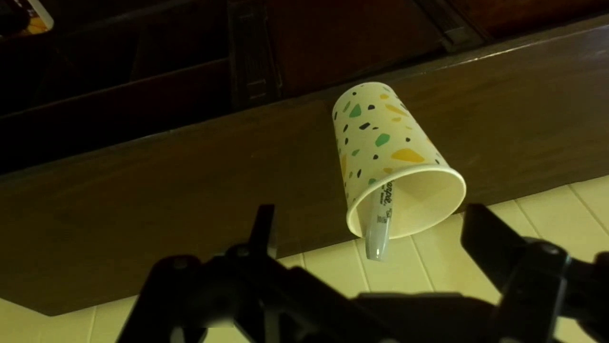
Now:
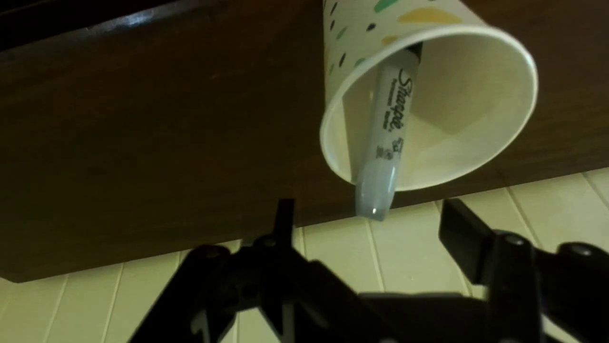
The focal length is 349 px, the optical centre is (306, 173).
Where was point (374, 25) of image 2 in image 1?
[377, 156]
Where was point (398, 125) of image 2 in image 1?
[389, 200]
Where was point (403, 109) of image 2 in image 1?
[391, 190]
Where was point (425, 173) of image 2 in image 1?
[405, 227]
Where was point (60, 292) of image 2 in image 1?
[91, 322]
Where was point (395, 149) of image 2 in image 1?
[388, 216]
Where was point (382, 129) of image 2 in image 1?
[379, 204]
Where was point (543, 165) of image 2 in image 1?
[485, 197]
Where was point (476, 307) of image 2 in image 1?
on the gripper
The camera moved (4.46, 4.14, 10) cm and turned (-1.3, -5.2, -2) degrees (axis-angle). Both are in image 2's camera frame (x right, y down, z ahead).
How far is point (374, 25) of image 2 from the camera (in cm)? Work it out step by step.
In image 1: (377, 156)
Lens distortion: small
With the camera's turn undone = (377, 156) rotated by (1.3, 5.2, 2) degrees = (412, 151)
Parallax in y = 151 − 25 = 126 px
Pixels from centre = 151 − 173 = -22 px
Depth = (focal length × move down − pixels from centre × move ahead) ÷ parallax = (349 × 4.14 − (-22) × 10) ÷ 126 = (1444.86 − (-220)) ÷ 126 = 1664.86 ÷ 126 = 13.2 cm
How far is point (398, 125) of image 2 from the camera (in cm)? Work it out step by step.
In image 1: (389, 200)
Lens distortion: small
With the camera's turn undone = (389, 200) rotated by (1.3, 5.2, 2) degrees = (422, 196)
Parallax in y = 196 − 125 = 71 px
Pixels from centre = 196 − 173 = 23 px
Depth = (focal length × move down − pixels from centre × move ahead) ÷ parallax = (349 × 4.14 − 23 × 10) ÷ 71 = (1444.86 − 230) ÷ 71 = 1214.86 ÷ 71 = 17.1 cm
